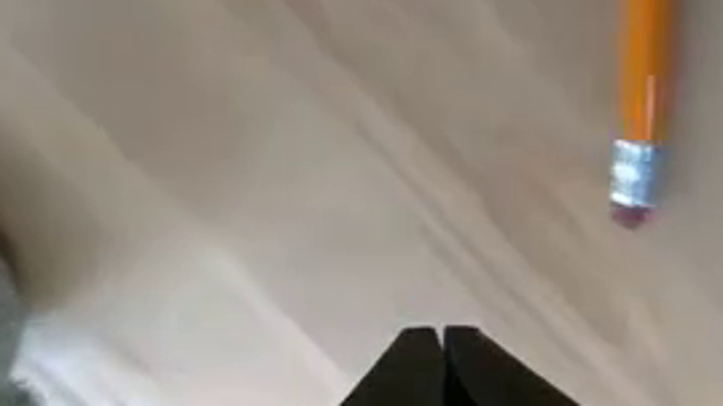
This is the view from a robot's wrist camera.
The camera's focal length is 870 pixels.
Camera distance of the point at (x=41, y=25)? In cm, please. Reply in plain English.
Seen from the camera, the point at (x=41, y=25) lies at a depth of 18.7cm.
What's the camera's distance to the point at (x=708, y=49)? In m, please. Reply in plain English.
The point at (x=708, y=49) sits 0.151m from the camera.
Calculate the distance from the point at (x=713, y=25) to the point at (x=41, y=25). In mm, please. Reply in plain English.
Measured in 3D, the distance from the point at (x=713, y=25) to the point at (x=41, y=25) is 134mm.
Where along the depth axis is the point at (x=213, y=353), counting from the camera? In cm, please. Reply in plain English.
The camera sees the point at (x=213, y=353) at a depth of 24.1cm.
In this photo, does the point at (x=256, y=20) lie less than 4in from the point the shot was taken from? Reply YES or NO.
NO
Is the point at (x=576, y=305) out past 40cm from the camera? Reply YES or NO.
NO
